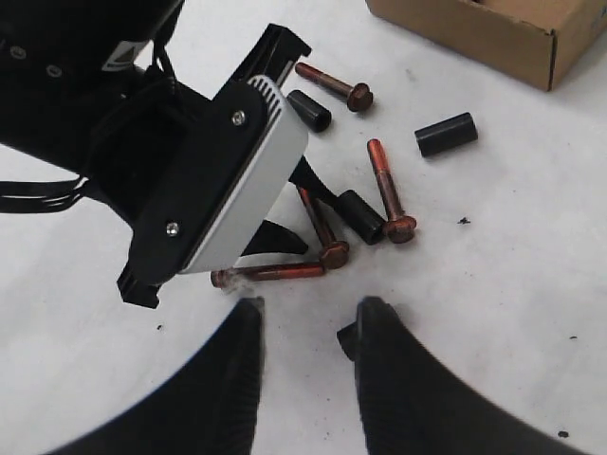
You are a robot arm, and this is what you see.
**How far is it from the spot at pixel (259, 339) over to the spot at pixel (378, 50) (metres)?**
0.284

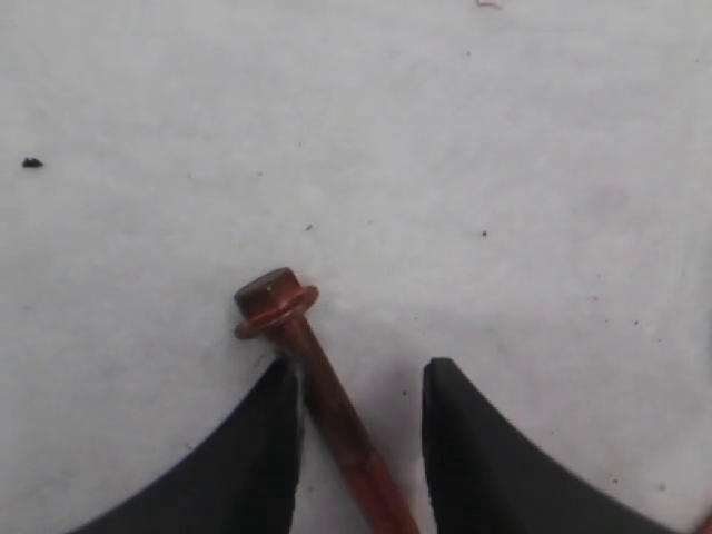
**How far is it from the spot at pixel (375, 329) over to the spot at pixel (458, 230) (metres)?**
0.032

